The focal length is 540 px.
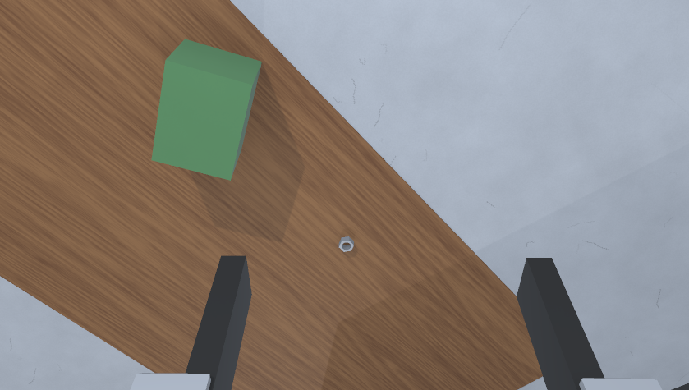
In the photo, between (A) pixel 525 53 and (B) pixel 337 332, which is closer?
(A) pixel 525 53

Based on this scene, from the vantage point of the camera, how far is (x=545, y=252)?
0.401 metres

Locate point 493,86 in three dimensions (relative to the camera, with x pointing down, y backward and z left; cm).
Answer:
(-6.7, -33.4, -9.2)

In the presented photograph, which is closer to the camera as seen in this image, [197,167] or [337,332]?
[197,167]

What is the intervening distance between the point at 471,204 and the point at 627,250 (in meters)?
0.129

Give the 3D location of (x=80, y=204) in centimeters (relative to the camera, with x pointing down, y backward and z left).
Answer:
(0.7, -37.5, 18.5)

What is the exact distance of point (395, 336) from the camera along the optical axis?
1.456 ft

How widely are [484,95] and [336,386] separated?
286 mm

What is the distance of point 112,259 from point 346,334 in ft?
0.629

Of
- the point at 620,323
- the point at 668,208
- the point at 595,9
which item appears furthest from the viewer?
the point at 620,323

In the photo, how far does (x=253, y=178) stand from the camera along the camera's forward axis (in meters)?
0.366

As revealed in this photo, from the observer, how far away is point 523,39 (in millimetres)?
319

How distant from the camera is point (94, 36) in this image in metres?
0.315

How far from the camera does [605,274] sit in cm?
41.3

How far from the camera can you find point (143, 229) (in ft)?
1.268

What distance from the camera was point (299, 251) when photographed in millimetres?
398

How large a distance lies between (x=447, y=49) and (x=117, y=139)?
0.714 ft
